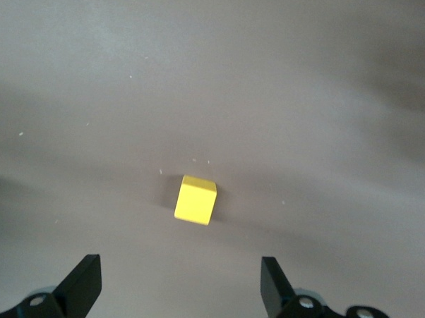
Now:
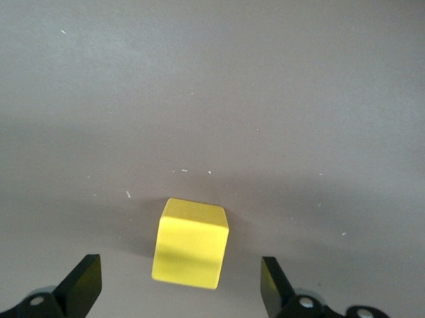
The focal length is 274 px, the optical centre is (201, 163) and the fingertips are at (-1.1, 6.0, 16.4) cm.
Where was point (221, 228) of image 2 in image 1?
[212, 192]
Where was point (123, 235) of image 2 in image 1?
[156, 195]
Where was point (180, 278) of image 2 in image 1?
[189, 217]
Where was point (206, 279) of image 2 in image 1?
[202, 219]
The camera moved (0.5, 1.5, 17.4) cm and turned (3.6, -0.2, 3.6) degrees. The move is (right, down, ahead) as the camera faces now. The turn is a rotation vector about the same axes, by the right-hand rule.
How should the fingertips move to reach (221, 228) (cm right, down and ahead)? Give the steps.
Same point in image 1: (212, 192)
Lens distortion: small
Without the rotation = (212, 192) rotated by (-3.6, 0.2, -3.6) degrees = (215, 209)
Disparity in y = 209 − 228 = -19 px
Pixels from centre = 209 − 163 = 46 px
Depth = (focal length × move down − pixels from centre × move ahead) ÷ disparity = (274 × 1.5 − 46 × 17.4) ÷ (-19) = (411 − 800.4) ÷ (-19) = -389.4 ÷ (-19) = 20.5 cm
Right of the camera = (x − centre x) × depth ÷ focal length = (221 − 201) × 20.5 ÷ 274 = 1.5 cm
Down from the camera = (y − centre y) × depth ÷ focal length = (228 − 163) × 20.5 ÷ 274 = 4.9 cm
Offset = (right, down, depth) − fingertips = (1.5, 4.9, 20.5) − (-1.1, 6.0, 16.4) = (2.6, -1.1, 4.1) cm
Between the fingers? no
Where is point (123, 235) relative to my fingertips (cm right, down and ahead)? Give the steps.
Same point in image 1: (156, 195)
Lens distortion: small
Without the rotation = (156, 195) rotated by (-3.6, 0.2, -3.6) degrees = (159, 215)
Disparity in x = 159 − 123 = 36 px
Pixels from centre = 159 − 201 = -42 px
Depth = (focal length × move right − pixels from centre × move ahead) ÷ disparity = (274 × 0.5 − (-42) × 17.4) ÷ 36 = (137 − (-730.8)) ÷ 36 = 867.8 ÷ 36 = 24.1 cm
Right of the camera = (x − centre x) × depth ÷ focal length = (123 − 201) × 24.1 ÷ 274 = -6.9 cm
Down from the camera = (y − centre y) × depth ÷ focal length = (235 − 163) × 24.1 ÷ 274 = 6.3 cm
Offset = (right, down, depth) − fingertips = (-6.9, 6.3, 24.1) − (-1.1, 6.0, 16.4) = (-5.8, 0.3, 7.7) cm
Between the fingers? no
